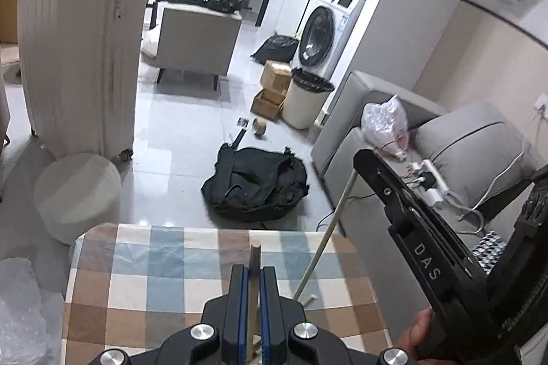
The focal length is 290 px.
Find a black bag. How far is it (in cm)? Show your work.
Position in the image: (255, 184)
Endpoints: (215, 164), (298, 202)
Apparent span = √((298 - 215)² + (202 - 164)²) = 91 px
Physical span ≈ 34.7 cm
Distance = focal length × physical span / apparent span = 290 × 34.7 / 91 = 110.6 cm
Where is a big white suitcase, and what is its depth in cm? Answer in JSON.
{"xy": [81, 17], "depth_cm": 52.2}
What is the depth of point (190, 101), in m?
1.498
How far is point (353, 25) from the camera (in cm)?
136.7
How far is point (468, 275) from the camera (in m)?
0.114
